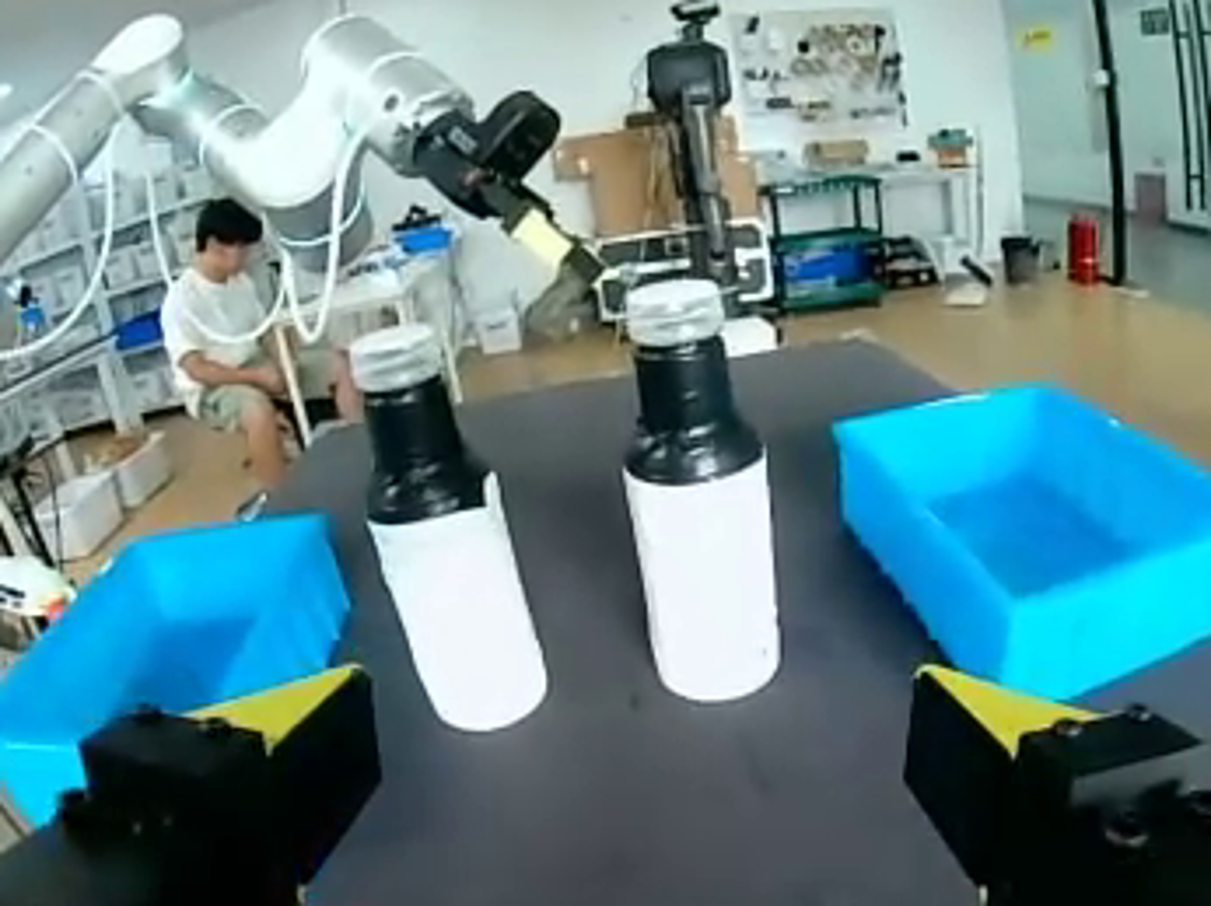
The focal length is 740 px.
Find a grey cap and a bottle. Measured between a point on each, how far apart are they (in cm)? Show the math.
Grey cap: at (670, 313), depth ≈ 29.2 cm
Bottle: at (439, 505), depth ≈ 30.0 cm
Offset in the image plane ≈ 12.5 cm
Depth offset = 30.0 - 29.2 = 0.8 cm
Total distance = √(offset in the image plane² + depth offset²) = √(12.5² + 0.8²) = 12.5 cm
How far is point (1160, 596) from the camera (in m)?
0.279
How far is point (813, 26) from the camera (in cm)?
413.1
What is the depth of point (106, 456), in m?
2.726
